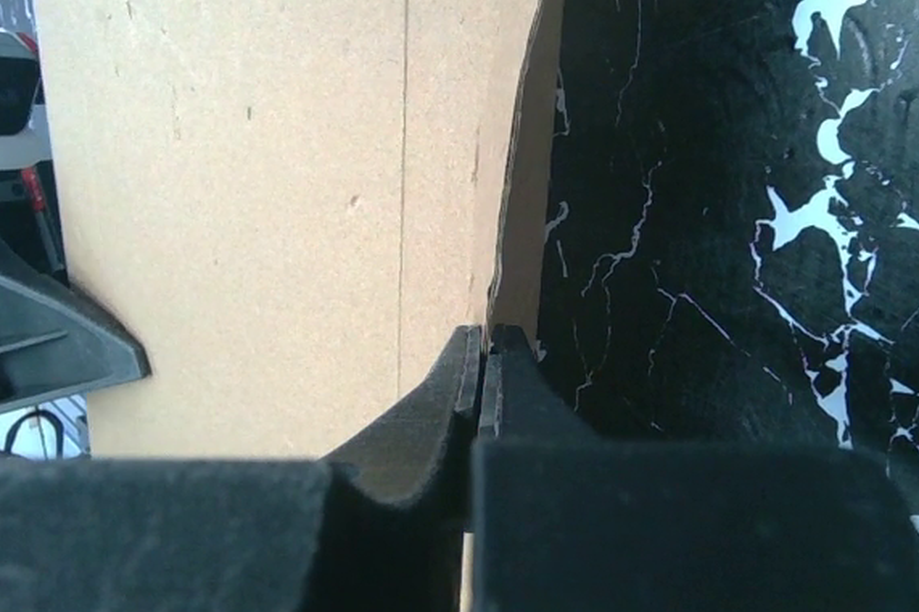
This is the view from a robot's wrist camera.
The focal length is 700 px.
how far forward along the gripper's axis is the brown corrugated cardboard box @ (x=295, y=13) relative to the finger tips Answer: 0.098 meters
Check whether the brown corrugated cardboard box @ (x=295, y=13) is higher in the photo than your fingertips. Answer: yes
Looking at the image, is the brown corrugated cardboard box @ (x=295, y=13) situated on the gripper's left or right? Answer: left
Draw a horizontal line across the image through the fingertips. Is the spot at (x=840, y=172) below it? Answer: no
